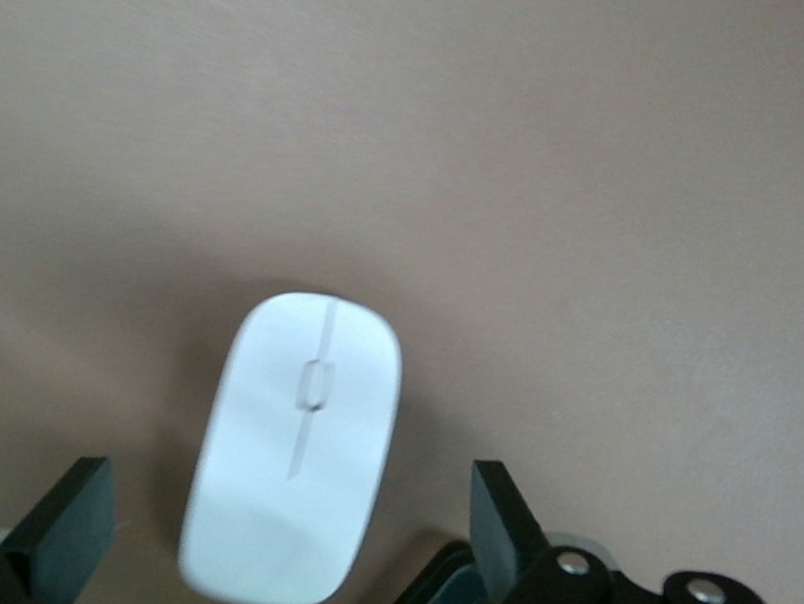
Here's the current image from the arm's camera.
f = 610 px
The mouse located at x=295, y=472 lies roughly 4.5 cm from the fingertips.
